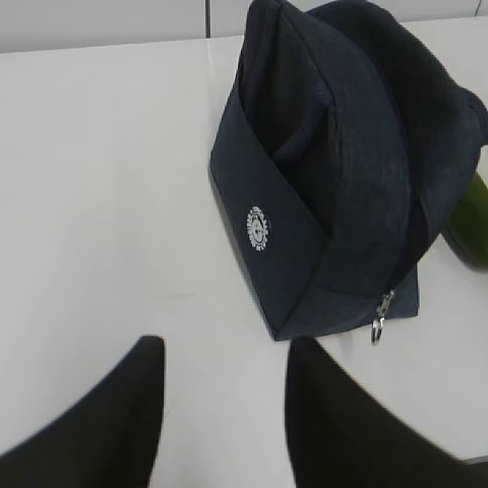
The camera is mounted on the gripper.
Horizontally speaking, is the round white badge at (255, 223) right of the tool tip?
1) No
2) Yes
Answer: 2
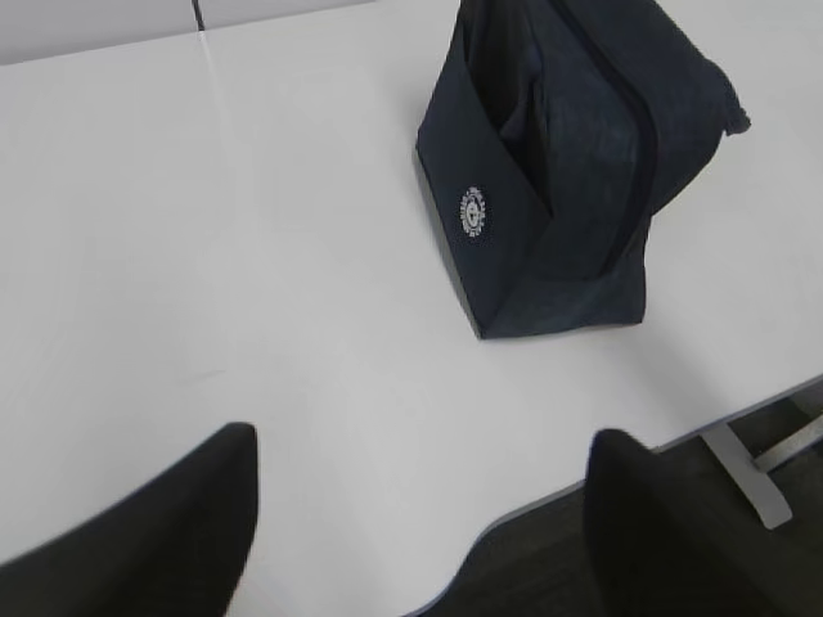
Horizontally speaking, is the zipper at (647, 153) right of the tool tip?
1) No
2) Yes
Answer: 2
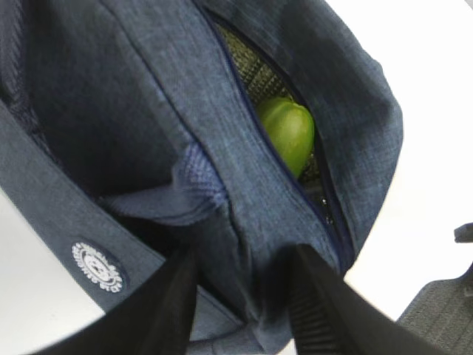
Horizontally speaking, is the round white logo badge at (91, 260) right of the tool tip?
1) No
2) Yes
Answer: 1
